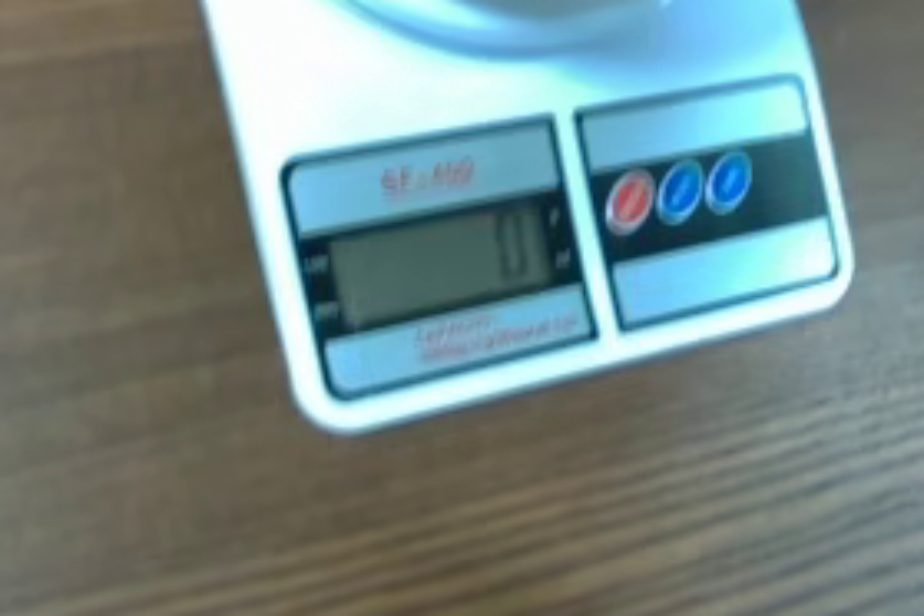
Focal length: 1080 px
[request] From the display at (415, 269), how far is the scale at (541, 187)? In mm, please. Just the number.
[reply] 37
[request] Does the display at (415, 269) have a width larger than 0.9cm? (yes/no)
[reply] Yes.
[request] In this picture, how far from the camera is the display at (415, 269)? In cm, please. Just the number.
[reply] 24.6
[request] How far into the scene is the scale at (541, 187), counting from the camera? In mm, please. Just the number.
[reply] 258
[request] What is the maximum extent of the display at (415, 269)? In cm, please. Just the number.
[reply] 5.1
